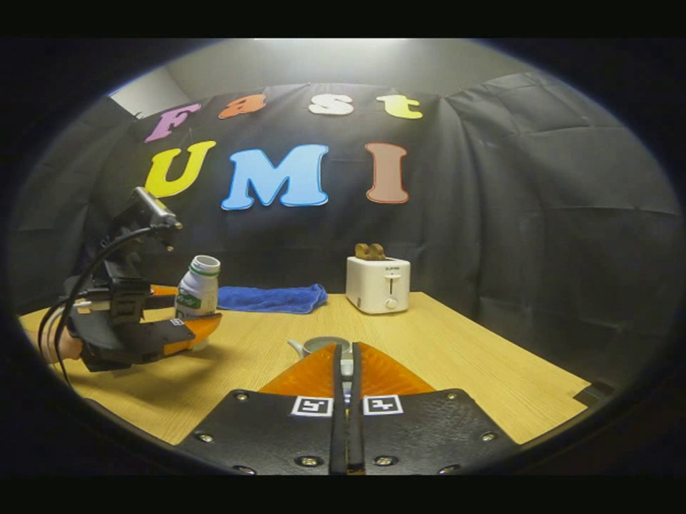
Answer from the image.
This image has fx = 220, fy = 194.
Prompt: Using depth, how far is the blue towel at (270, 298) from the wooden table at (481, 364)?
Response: 0.560 meters

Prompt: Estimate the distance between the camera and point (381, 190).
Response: 0.740 meters

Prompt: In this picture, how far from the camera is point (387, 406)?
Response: 0.057 meters

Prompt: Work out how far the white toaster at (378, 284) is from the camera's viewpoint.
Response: 0.542 meters

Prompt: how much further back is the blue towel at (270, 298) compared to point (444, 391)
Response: 0.523 meters

